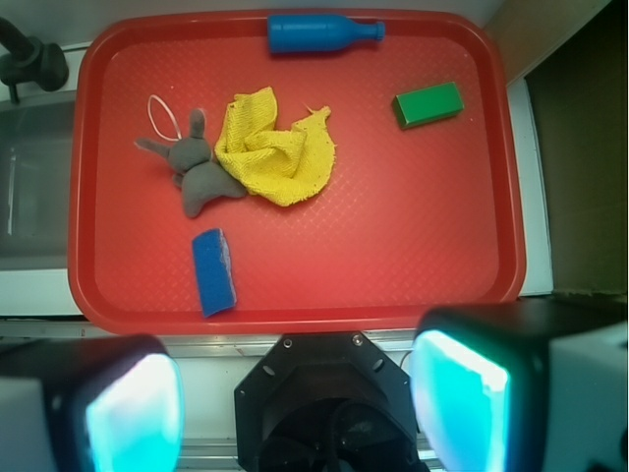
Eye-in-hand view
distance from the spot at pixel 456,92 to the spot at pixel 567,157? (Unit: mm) Taking depth into account, the spot at pixel 456,92 and the spot at pixel 567,157 are 123 millimeters apart.
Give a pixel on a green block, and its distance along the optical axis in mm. 429,103, 307 millimeters
